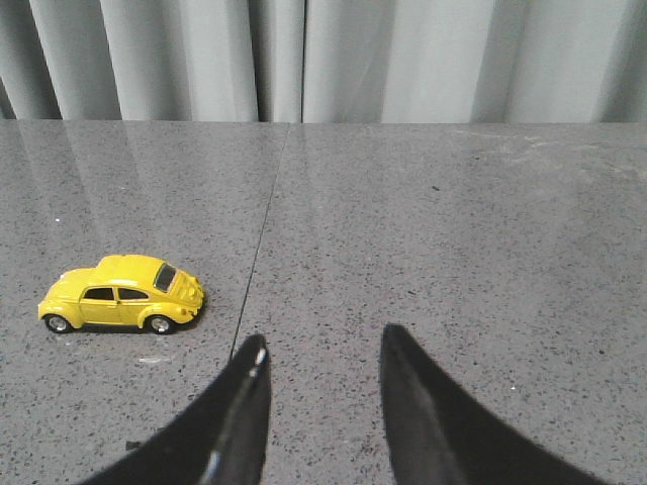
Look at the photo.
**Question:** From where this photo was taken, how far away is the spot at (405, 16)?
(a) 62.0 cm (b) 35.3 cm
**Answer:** a

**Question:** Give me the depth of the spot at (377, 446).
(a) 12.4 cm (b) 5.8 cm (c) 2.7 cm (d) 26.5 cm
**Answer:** d

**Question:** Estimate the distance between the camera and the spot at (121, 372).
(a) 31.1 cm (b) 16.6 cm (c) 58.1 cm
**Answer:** a

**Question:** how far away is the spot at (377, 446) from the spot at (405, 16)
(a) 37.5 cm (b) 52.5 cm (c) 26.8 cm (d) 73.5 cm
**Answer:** b

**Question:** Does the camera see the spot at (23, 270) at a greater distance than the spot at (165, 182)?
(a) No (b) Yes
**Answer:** a

